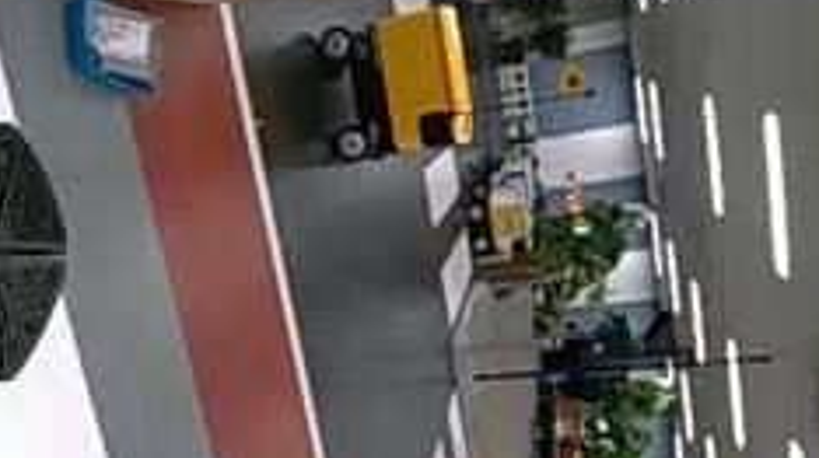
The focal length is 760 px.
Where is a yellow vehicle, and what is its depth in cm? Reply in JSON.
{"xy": [404, 57], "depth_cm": 396.7}
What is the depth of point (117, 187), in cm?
214.6
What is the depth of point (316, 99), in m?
4.07
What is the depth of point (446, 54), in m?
3.90
